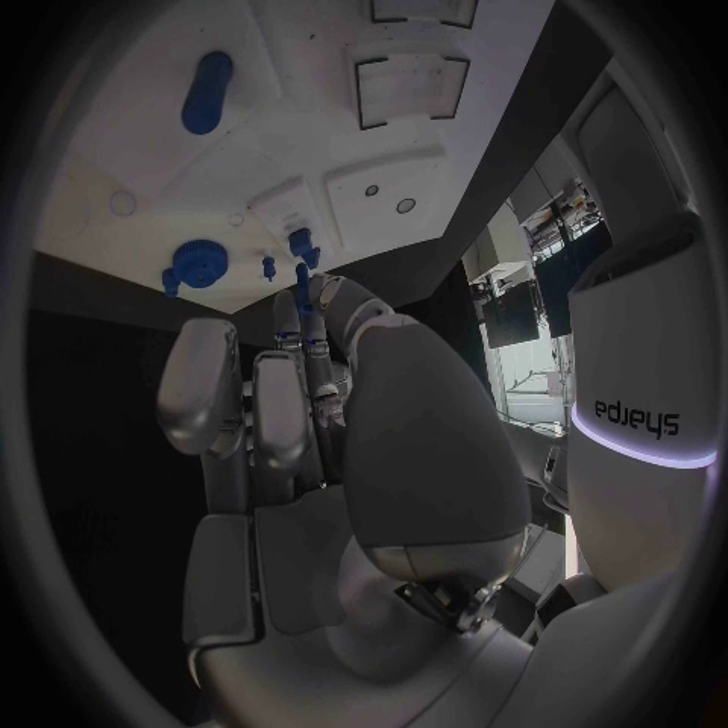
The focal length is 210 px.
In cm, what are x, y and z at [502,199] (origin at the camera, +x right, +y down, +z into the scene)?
(21.1, -19.2, 21.7)

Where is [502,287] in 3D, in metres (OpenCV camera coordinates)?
(1.683, -0.713, 1.971)

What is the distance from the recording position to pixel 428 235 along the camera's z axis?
0.284m

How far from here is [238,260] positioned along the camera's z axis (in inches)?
7.90

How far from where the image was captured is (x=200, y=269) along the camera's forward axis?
15.9 cm

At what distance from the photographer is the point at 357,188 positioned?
0.160 metres

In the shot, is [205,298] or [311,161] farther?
[205,298]

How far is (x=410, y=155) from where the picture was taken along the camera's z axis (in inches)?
5.37

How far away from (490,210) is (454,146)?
0.165 m

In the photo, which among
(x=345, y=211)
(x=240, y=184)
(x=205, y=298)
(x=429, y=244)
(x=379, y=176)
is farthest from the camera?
(x=429, y=244)

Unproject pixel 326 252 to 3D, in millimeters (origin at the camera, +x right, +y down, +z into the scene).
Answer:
(-42, -117, 250)

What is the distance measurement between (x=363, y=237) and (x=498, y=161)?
18.0 cm

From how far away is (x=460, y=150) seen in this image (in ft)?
0.448

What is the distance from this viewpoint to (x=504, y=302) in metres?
1.364

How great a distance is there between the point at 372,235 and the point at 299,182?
12.6 centimetres

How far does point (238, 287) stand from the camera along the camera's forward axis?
0.253 metres

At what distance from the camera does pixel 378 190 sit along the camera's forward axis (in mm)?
167

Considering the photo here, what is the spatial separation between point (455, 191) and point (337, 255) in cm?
16.9

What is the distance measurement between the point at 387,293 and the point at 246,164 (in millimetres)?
441

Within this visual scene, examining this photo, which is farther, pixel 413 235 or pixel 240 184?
pixel 413 235

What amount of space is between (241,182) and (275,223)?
5.1cm

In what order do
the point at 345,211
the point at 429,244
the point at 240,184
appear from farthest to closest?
the point at 429,244, the point at 345,211, the point at 240,184
